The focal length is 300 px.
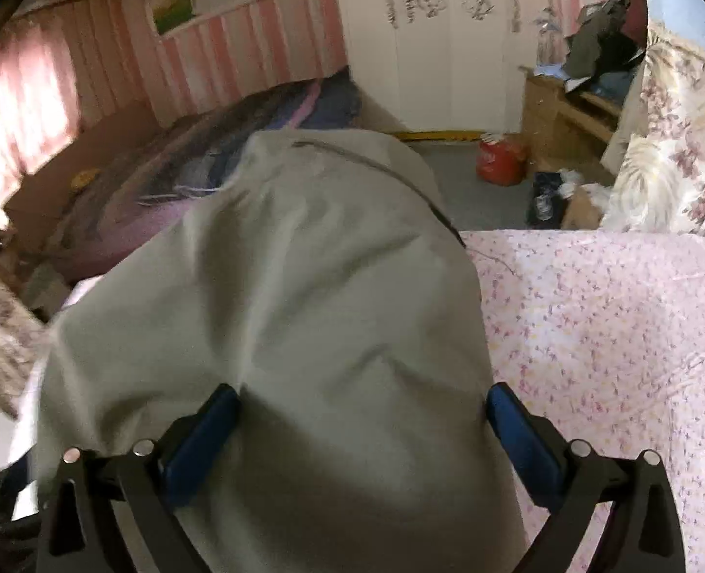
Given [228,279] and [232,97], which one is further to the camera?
[232,97]

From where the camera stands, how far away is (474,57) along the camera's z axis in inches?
60.91

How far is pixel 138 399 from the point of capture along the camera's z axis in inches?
4.56

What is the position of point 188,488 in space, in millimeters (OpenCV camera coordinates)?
(-47, 56, 60)

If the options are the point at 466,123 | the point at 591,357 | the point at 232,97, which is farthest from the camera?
the point at 232,97

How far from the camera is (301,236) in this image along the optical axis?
5.88 inches

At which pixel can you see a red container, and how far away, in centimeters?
(500, 160), 146.4 centimeters

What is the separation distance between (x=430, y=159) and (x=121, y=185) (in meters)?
1.944

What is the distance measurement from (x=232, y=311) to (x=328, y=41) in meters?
2.818

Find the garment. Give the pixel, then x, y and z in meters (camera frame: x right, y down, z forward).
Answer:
(288, 318), at (-0.027, 0.013, 0.126)

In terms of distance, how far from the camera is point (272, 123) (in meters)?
1.262

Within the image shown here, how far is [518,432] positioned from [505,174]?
1797 millimetres

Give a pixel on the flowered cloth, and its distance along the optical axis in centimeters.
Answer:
(604, 342), 14.1 centimeters

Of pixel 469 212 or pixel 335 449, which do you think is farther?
pixel 469 212

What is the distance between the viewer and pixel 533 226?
122.2 centimetres

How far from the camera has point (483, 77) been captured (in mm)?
1657

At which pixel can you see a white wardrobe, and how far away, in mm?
(434, 50), 1561 mm

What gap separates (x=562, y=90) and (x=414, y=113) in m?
1.215

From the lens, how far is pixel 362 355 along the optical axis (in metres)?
0.110

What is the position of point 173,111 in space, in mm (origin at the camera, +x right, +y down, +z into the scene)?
(-1890, -1848, 2333)

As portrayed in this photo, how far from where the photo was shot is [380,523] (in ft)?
0.245
